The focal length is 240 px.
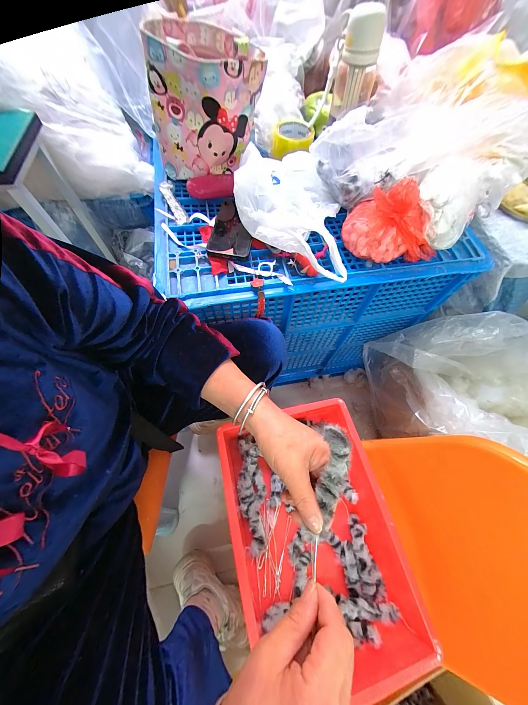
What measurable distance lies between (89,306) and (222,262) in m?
0.26

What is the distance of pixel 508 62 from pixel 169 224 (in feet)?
2.10

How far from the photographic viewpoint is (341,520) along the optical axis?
45.3cm

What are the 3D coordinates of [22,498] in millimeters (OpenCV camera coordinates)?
(-225, 135, 227)

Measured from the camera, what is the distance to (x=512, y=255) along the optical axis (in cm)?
48.6

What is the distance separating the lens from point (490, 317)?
0.51m

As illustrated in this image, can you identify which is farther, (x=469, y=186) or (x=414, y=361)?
(x=414, y=361)

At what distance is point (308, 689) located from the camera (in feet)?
0.52

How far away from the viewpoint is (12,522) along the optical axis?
20.7cm

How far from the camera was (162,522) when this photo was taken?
629mm

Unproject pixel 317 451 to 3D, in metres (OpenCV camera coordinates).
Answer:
(0.057, 0.104, 0.257)

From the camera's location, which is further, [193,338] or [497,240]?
[497,240]

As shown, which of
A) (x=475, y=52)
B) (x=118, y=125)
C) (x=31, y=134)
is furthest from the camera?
(x=118, y=125)

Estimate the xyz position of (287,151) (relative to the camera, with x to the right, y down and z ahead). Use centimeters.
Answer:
(5.5, -46.4, 56.2)

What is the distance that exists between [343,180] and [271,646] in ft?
2.09

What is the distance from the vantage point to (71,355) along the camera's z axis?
0.917ft

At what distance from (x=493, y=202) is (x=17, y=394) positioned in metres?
0.74

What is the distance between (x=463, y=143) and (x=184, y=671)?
34.89 inches

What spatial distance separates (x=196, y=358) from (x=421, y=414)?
21.93 inches

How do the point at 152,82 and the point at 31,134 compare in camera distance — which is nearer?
the point at 152,82

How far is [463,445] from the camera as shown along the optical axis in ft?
1.07

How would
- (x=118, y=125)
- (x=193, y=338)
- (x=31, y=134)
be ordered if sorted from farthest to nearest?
(x=118, y=125), (x=31, y=134), (x=193, y=338)

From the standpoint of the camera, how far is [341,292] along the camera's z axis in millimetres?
489
